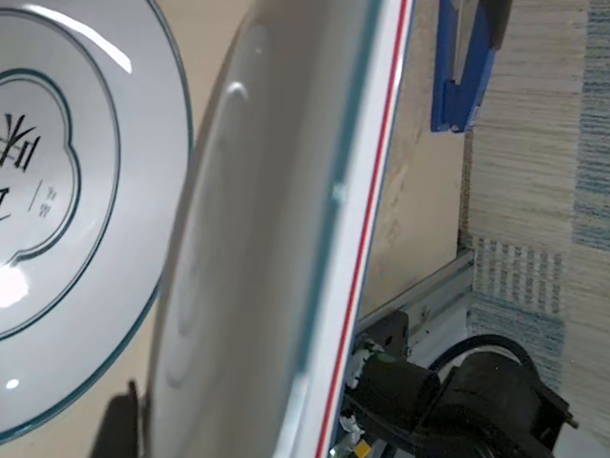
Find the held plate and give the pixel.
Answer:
[316,125]

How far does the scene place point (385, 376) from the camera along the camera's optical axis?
0.560 meters

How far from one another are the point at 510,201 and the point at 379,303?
0.273 m

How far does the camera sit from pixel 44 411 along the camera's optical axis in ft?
0.889

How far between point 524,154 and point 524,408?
0.368 metres

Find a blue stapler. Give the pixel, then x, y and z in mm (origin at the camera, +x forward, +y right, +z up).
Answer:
(480, 63), at (639, 169, 158)

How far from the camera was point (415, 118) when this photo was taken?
0.636m

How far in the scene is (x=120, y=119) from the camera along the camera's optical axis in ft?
0.941

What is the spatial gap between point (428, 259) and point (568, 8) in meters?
0.311

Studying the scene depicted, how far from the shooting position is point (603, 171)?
0.755m

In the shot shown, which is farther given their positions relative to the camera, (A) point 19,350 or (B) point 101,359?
(B) point 101,359

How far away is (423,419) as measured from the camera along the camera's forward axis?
1.711ft

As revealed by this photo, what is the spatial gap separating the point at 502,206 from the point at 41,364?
0.657m

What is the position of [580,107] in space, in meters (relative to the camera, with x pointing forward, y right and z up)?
(0.752, 0.298, 0.135)

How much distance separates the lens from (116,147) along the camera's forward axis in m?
0.289

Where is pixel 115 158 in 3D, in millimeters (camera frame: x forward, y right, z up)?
(291, -94, 32)

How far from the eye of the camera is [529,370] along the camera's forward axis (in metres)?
0.537
